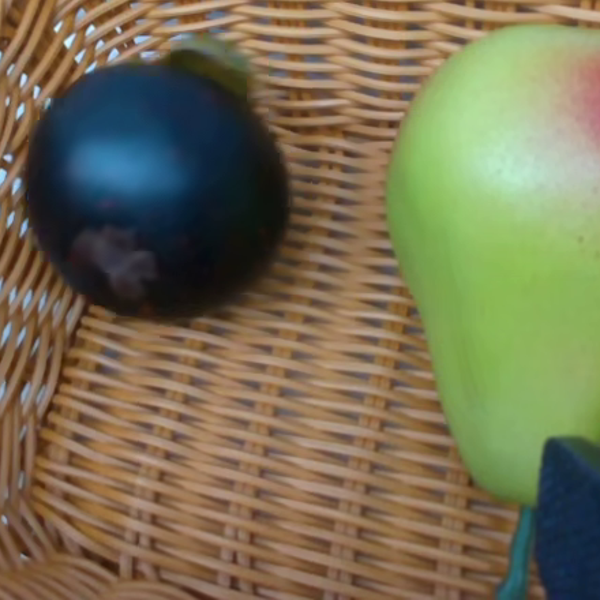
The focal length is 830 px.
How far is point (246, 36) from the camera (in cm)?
22.9
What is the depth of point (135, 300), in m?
0.190
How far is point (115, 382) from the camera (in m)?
0.225
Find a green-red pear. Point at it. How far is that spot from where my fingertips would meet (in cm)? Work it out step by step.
Where the fingertips would meet: at (246, 482), depth ~ 12.0 cm
Green-red pear: at (533, 246), depth ~ 16.0 cm
Ahead = object depth - fingertip depth = 16.0 - 12.0 = 4.0 cm
Right of the fingertips ~ 5.6 cm
Down from the fingertips ~ -3.5 cm
Total distance = sqrt(ahead**2 + right**2 + down**2) = sqrt(4.0**2 + 5.6**2 + (-3.5)**2) = 7.7 cm
